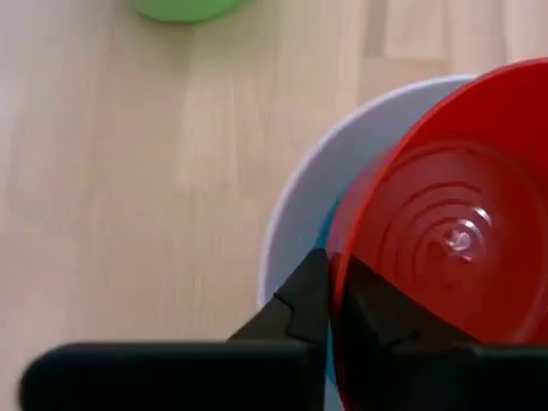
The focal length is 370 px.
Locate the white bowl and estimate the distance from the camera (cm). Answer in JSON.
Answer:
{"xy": [299, 194], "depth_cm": 13.2}

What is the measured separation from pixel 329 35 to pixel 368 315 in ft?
0.579

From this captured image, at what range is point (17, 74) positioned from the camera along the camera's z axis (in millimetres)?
217

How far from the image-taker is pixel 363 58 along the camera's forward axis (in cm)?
19.8

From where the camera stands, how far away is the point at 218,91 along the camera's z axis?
203mm

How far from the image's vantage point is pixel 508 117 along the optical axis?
110 millimetres

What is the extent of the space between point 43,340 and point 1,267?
0.044 m

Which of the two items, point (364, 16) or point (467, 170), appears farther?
point (364, 16)

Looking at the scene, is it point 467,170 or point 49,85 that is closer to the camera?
point 467,170

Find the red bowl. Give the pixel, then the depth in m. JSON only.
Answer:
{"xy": [482, 230], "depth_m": 0.125}

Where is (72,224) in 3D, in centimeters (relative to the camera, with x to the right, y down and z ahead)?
(-10.4, 1.0, 19.8)

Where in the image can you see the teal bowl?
(324, 233)

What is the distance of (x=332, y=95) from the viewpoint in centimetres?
19.6

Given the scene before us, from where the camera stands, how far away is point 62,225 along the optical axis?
199 millimetres

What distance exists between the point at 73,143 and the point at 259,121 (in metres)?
0.101

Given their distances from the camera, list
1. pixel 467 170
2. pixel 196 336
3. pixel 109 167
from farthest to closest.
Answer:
pixel 109 167 > pixel 196 336 > pixel 467 170

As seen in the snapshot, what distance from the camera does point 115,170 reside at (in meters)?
0.201

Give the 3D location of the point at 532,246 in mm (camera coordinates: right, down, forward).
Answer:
(93, 15, 127)

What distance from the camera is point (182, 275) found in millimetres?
187

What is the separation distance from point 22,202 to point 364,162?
0.590ft
